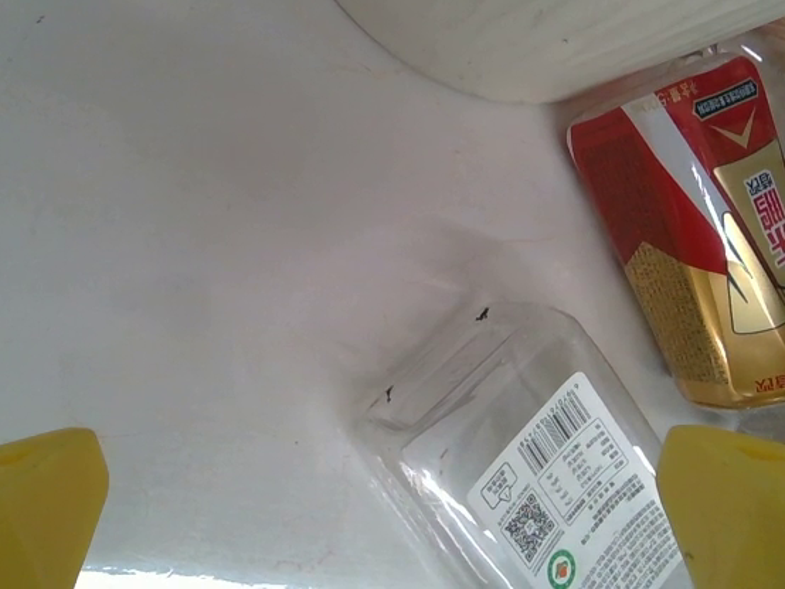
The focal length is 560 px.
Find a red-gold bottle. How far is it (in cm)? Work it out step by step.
Location: (713, 235)
Edge pixels: (658, 89), (756, 408)
Apparent size = sqrt((756 - 658)^2 + (408 - 89)^2) = 334 px
True size ≈ 13.6 cm
Distance from the camera = focal length * true size / apparent size = 560 * 13.6 / 334 = 22.8 cm
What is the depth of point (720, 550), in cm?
7.9
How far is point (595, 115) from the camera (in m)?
0.234
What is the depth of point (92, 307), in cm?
18.7
